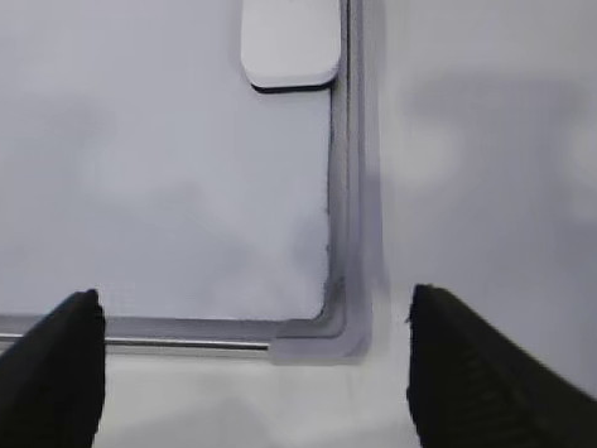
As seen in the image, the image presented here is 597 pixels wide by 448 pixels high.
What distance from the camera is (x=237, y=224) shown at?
1.157ft

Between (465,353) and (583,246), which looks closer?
(465,353)

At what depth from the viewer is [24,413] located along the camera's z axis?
0.084 m

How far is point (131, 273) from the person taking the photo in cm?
34.4

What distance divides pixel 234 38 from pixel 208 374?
8.99 inches

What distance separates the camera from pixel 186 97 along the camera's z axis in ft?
1.313

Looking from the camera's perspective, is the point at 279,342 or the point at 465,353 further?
the point at 279,342

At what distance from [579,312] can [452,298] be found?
9.50 inches

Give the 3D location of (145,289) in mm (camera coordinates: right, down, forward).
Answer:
(-84, 36, 338)

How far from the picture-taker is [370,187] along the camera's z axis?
1.211ft

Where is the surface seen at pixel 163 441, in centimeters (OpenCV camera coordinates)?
(-6.7, 10.7, 30.9)

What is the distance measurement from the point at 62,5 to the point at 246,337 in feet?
0.985

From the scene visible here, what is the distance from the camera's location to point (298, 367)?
322mm

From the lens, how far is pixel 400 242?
0.351 m

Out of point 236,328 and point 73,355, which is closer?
point 73,355

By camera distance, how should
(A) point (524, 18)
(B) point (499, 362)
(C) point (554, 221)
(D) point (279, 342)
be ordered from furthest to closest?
(A) point (524, 18), (C) point (554, 221), (D) point (279, 342), (B) point (499, 362)

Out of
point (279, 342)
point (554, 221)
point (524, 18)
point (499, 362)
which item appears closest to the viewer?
point (499, 362)

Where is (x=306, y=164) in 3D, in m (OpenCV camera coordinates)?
(0.004, -0.035, 0.368)

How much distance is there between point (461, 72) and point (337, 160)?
0.106 m

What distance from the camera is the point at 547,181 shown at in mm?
363

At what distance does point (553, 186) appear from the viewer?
1.183 feet

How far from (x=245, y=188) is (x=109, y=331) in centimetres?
11.1

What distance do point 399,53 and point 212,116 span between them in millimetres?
132
